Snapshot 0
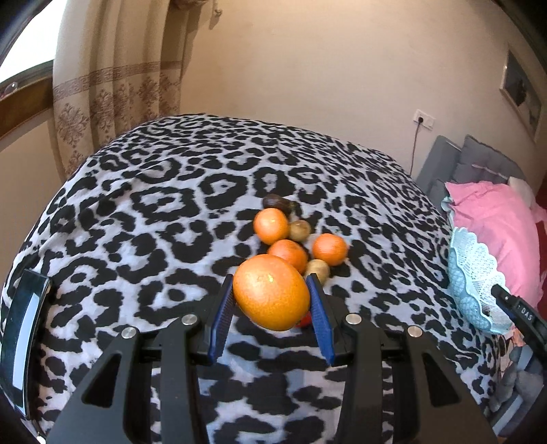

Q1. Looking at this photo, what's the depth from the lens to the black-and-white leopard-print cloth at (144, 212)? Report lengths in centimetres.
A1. 22.8

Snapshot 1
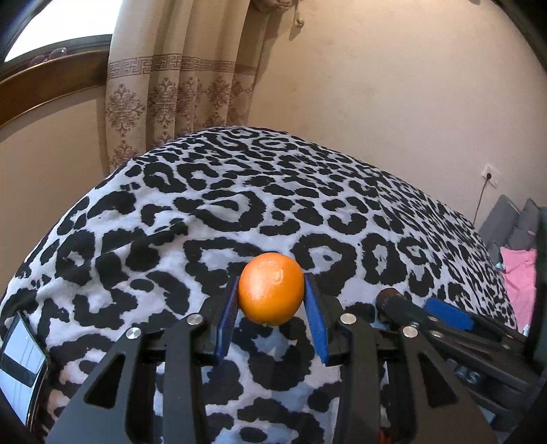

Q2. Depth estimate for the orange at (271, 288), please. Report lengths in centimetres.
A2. 10.0

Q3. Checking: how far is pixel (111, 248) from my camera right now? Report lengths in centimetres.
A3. 14.4

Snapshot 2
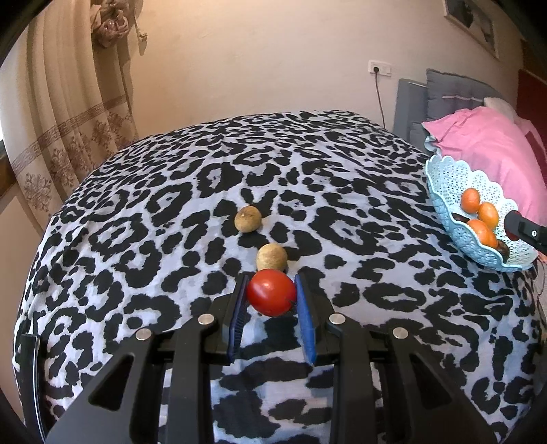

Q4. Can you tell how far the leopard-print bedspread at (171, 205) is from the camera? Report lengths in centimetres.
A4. 25.1

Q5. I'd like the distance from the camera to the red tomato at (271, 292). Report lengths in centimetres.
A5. 10.8

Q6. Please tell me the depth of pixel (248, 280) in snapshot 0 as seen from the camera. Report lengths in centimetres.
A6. 10.2

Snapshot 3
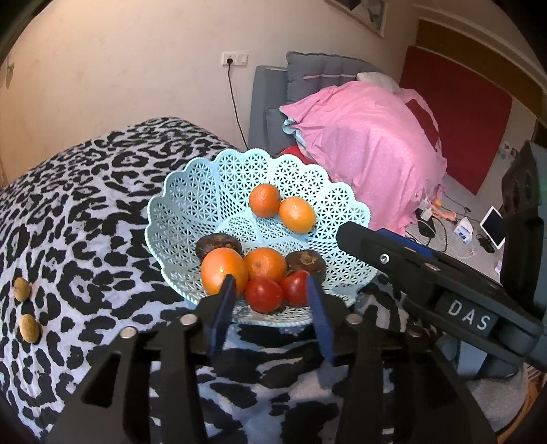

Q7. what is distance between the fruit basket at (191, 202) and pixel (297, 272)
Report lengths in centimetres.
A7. 13.7

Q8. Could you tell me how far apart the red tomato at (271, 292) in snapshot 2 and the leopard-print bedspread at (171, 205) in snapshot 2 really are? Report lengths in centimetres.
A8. 20.3

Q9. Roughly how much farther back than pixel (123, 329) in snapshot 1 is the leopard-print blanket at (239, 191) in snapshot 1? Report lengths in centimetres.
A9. 13.7

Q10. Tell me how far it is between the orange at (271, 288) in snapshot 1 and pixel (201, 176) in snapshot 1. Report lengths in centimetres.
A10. 19.3

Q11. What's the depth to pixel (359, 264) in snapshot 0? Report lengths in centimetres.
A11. 24.1

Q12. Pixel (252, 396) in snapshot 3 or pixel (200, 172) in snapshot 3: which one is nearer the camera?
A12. pixel (252, 396) in snapshot 3

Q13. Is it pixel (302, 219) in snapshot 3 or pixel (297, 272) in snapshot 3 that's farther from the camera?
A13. pixel (302, 219) in snapshot 3

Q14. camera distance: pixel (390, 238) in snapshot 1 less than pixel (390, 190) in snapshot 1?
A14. Yes.

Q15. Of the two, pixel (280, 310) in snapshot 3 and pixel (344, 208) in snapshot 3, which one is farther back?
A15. pixel (344, 208) in snapshot 3

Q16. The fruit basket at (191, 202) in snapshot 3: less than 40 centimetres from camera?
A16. Yes.

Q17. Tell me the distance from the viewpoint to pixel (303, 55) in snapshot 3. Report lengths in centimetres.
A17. 100.2

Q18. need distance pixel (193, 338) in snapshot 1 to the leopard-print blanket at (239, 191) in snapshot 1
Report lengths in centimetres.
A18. 19.8

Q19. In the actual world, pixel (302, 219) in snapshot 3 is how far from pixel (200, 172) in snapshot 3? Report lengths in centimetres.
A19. 12.7

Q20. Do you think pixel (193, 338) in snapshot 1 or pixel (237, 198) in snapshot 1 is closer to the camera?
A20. pixel (193, 338) in snapshot 1

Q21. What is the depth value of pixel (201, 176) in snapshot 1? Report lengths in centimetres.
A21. 24.6

